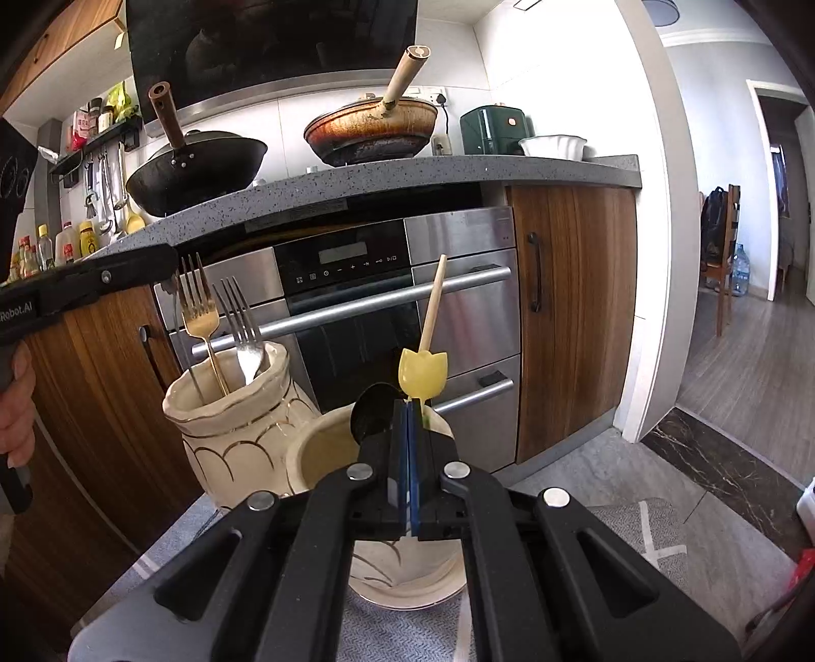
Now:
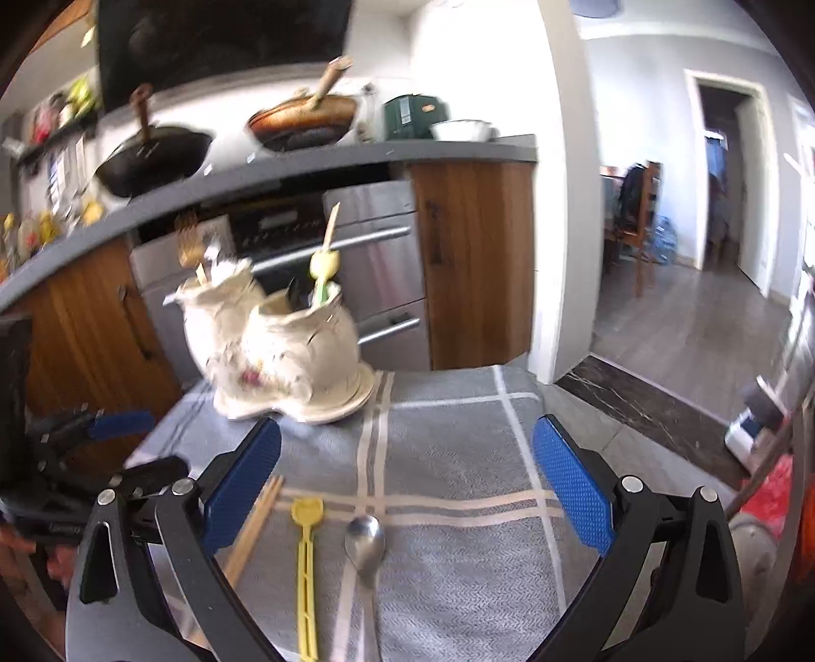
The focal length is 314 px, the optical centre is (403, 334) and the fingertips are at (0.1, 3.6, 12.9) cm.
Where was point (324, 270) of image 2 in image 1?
[424, 386]
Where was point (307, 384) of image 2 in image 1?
[386, 583]
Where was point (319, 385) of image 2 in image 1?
[401, 581]
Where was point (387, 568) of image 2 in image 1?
out of view
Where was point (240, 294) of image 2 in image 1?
[267, 417]
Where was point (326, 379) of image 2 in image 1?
[413, 576]
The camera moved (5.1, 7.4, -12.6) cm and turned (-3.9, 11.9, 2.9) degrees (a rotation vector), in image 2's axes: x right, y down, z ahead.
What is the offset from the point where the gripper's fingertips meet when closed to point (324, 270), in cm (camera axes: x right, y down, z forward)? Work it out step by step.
Match in image 1: (424, 386)
Lens distortion: small
With the camera's turn undone = (424, 386) rotated by (3.9, -11.9, -2.9) degrees = (361, 365)
Disparity in y = 365 - 270 = 95 px
Pixels from centre = 365 - 334 = 31 px
Depth = (focal length * move down - pixels from centre * move ahead) / disparity = (314 * 7.4 - 31 * (-12.6)) / 95 = (2323.6 - (-390.6)) / 95 = 2714.2 / 95 = 28.6 cm
Right of the camera ≈ -7.5 cm
Down from the camera ≈ -6.0 cm
From the fingertips = (right, down, depth) - fingertips = (-7.5, -6.0, 28.6) - (0.1, 3.6, 12.9) = (-7.6, -9.6, 15.7) cm
Is that point where the fingertips would close? no
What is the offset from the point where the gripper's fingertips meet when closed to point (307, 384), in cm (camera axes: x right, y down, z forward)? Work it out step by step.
Match in image 1: (386, 583)
Lens distortion: too large to triangulate
Depth by eye ≈ 24.9 cm
Right of the camera ≈ -7.9 cm
Down from the camera ≈ 4.1 cm
From the fingertips = (right, down, depth) - fingertips = (-7.9, 4.1, 24.9) - (0.1, 3.6, 12.9) = (-8.0, 0.5, 12.0) cm
Is that point where the fingertips would close? no
